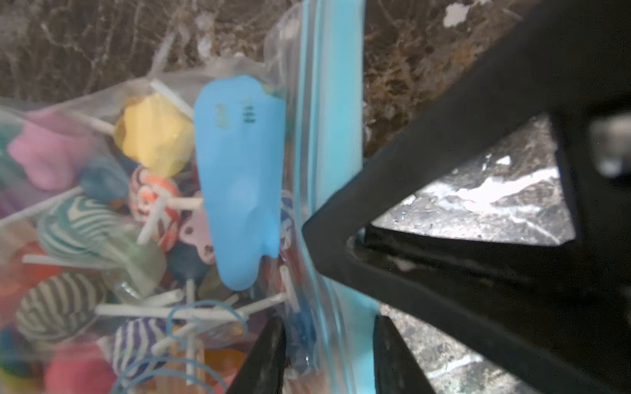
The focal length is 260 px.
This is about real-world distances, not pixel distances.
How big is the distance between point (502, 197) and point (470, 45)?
0.193 ft

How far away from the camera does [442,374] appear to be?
0.117 meters

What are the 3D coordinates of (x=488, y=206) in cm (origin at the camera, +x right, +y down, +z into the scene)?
(7.3, 0.4, 10.5)

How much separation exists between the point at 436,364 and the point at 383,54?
0.415 ft

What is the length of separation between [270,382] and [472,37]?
13.0 centimetres

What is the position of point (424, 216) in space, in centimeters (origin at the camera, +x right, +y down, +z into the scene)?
(4.5, 0.7, 10.6)

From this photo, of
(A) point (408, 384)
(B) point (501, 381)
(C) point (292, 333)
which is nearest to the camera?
(A) point (408, 384)

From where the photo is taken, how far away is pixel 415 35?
0.095 meters

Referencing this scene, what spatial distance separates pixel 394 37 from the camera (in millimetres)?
95

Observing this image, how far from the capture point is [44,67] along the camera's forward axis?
9.8cm

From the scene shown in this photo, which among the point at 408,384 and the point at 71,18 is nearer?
the point at 408,384

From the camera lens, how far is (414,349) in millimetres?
116

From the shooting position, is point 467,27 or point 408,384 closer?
point 408,384

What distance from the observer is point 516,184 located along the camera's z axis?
0.340 feet

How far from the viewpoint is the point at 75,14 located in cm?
9.5

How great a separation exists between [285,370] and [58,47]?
137 mm

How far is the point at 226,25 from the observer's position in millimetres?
95

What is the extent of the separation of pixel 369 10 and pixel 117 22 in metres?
0.092

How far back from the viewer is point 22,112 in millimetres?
99

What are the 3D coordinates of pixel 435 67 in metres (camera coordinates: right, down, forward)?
(0.047, -0.048, 0.097)

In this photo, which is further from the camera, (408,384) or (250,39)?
(250,39)

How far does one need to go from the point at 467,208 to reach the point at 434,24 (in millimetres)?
70

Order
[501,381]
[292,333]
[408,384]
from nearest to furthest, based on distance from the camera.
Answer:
1. [408,384]
2. [292,333]
3. [501,381]
